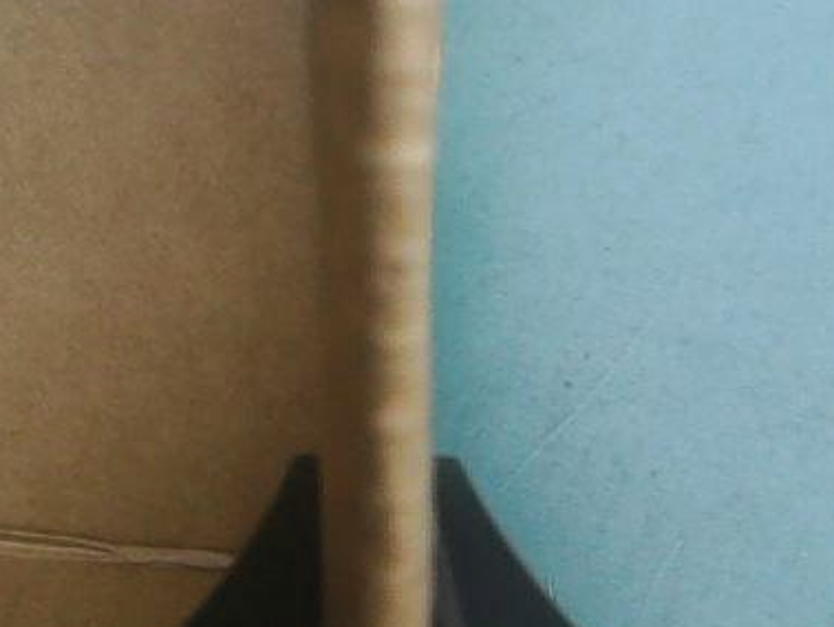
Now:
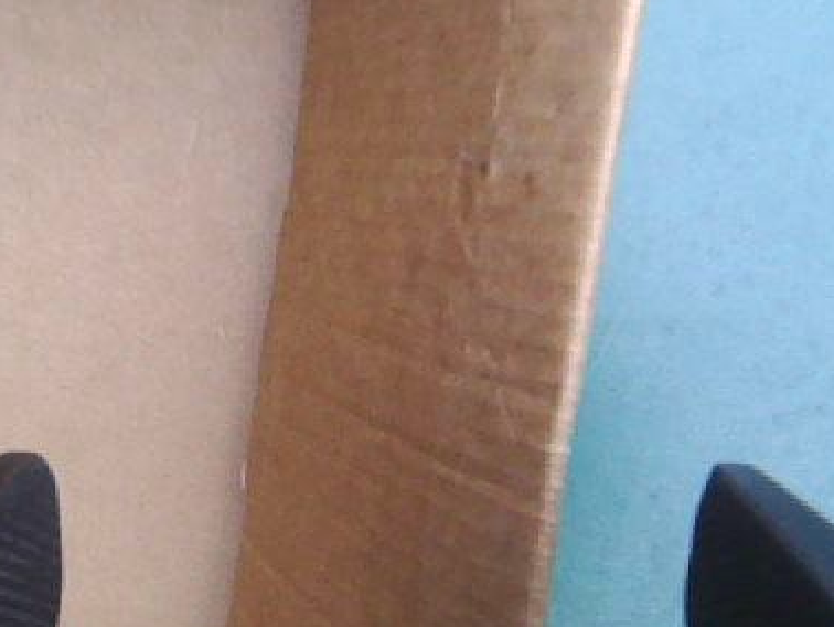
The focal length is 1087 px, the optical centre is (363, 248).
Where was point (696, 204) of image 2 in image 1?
[723, 247]
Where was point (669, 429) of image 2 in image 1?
[676, 422]
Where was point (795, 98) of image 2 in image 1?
[813, 180]
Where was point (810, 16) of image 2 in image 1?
[833, 121]
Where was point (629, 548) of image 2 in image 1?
[628, 514]
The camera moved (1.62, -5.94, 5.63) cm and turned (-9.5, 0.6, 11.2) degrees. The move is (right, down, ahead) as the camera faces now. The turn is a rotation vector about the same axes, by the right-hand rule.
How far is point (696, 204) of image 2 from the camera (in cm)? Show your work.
Match in image 1: (723, 247)
Lens distortion: small
Corrected for the turn = (723, 247) rotated by (9.5, -0.6, -11.2) degrees = (692, -4)
Disparity in y = -4 - 204 = -208 px
Pixels from centre = -4 - 248 = -252 px
Depth = (focal length * move down - pixels from centre * move ahead) / disparity = (1087 * (-5.94) - (-252) * 5.63) / (-208) = (-6456.78 - (-1418.76)) / (-208) = -5038.02 / (-208) = 24.2 cm
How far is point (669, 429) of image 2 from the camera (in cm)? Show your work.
Match in image 1: (676, 422)
Lens distortion: small
Corrected for the turn = (676, 422) rotated by (9.5, -0.6, -11.2) degrees = (671, 179)
Disparity in y = 179 - 429 = -250 px
Pixels from centre = 179 - 248 = -69 px
Depth = (focal length * move down - pixels from centre * move ahead) / disparity = (1087 * (-5.94) - (-69) * 5.63) / (-250) = (-6456.78 - (-388.47)) / (-250) = -6068.31 / (-250) = 24.3 cm
